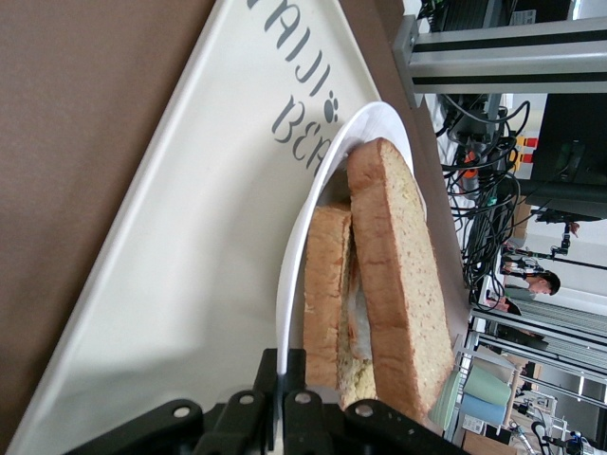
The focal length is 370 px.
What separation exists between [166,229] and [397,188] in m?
0.118

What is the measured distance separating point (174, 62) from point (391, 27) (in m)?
0.231

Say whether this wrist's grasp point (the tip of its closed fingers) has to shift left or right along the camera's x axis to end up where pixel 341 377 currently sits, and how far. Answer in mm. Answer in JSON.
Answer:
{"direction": "right", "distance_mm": 28}

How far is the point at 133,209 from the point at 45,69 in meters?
0.047

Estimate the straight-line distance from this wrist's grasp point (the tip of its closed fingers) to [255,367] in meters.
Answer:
0.054

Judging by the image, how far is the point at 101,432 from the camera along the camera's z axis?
13.5 cm

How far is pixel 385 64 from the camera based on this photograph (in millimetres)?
305

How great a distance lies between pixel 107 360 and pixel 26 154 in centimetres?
7.5

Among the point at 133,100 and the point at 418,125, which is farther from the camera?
the point at 418,125

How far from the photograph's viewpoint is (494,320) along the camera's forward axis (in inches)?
50.72

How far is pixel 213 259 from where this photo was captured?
0.170 meters

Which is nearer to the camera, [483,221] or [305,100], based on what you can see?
[305,100]

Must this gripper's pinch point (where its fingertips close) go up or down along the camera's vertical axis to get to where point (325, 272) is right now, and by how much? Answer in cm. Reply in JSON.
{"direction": "up", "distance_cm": 4.4}

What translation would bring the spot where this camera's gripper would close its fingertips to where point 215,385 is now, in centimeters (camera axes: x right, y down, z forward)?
(-3.6, 1.6, 2.1)

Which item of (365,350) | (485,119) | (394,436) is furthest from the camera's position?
(485,119)

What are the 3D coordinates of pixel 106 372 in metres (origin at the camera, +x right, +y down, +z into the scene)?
(-0.073, 0.051, 0.132)

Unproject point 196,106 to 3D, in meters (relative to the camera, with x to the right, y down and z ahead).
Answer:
(-0.044, -0.051, 0.148)

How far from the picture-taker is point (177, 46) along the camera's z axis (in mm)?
139

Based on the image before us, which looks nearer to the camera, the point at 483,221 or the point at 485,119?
the point at 485,119

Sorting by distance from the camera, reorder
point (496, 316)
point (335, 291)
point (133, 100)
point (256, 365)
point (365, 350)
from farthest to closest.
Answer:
point (496, 316), point (256, 365), point (365, 350), point (335, 291), point (133, 100)

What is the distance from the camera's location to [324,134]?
236 mm

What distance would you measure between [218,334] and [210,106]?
107 millimetres

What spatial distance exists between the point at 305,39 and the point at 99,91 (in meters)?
0.124

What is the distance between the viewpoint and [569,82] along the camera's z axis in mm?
286

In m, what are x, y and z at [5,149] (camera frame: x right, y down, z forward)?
(-0.082, -0.022, 0.099)

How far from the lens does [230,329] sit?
188 mm

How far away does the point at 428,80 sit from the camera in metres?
0.335
